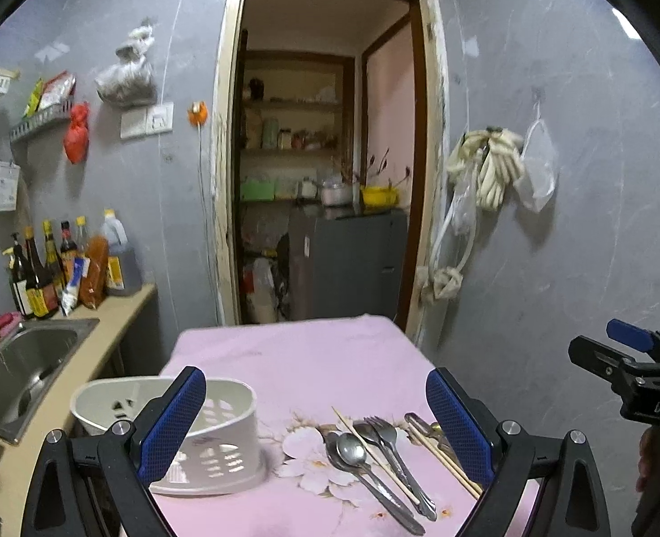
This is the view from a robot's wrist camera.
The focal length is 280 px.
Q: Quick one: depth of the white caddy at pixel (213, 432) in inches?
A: It's 7.1 inches away.
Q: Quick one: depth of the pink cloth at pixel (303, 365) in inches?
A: It's 17.5 inches away.
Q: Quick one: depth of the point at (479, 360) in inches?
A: It's 33.5 inches away.
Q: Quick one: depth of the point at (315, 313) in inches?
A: It's 53.5 inches away.
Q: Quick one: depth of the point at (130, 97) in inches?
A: It's 19.5 inches away.
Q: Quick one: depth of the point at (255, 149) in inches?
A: It's 73.4 inches away.
